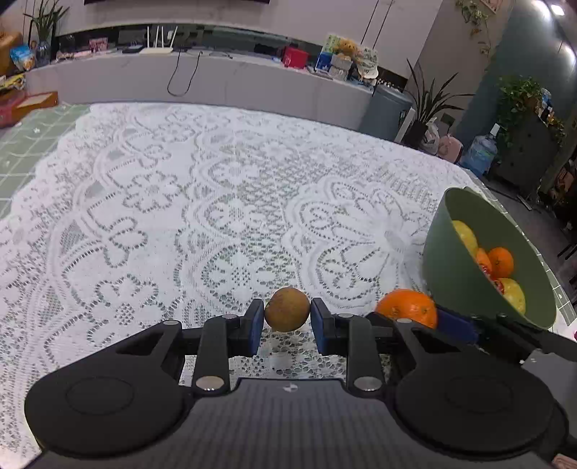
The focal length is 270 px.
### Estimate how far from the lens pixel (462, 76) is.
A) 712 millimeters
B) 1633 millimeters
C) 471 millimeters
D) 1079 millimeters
B) 1633 millimeters

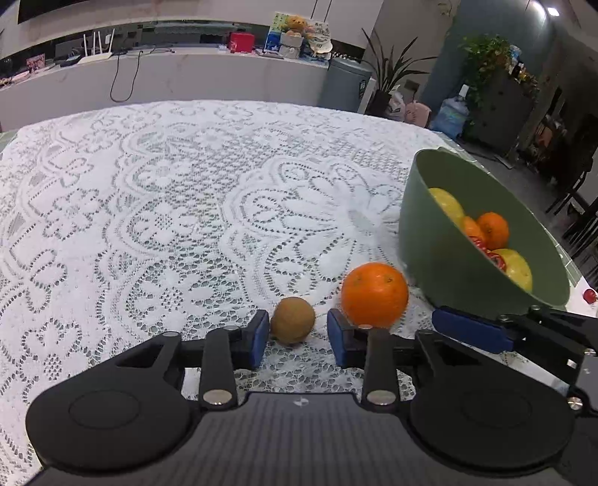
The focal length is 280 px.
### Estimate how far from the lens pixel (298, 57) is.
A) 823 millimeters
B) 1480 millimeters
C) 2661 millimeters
B) 1480 millimeters

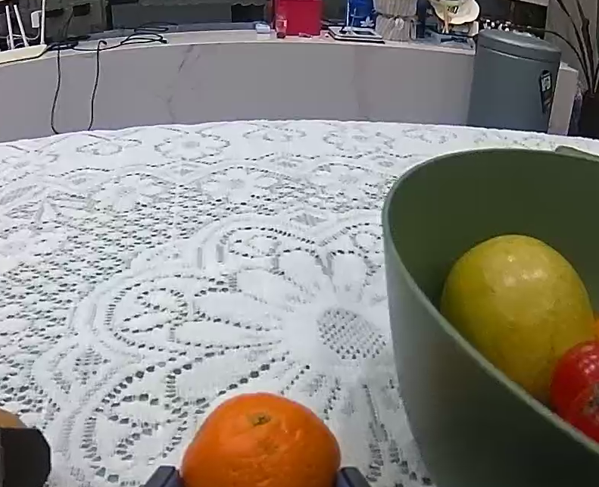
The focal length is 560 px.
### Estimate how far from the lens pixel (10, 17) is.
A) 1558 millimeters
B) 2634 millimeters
A) 1558 millimeters

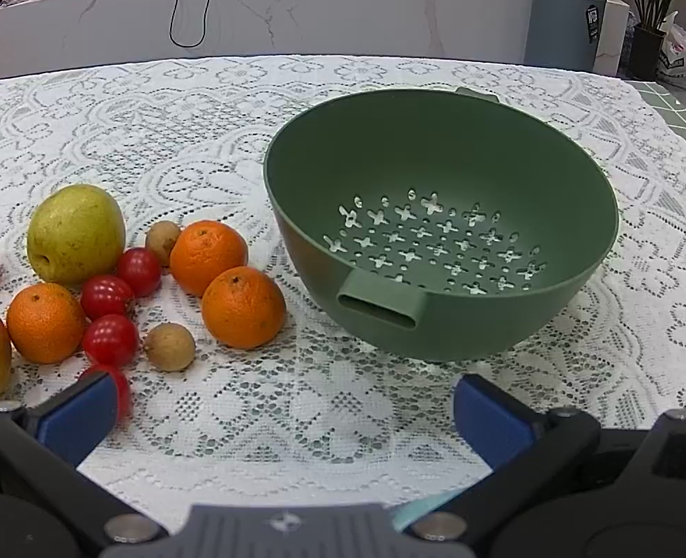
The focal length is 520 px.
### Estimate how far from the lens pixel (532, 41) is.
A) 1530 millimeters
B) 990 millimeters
A) 1530 millimeters

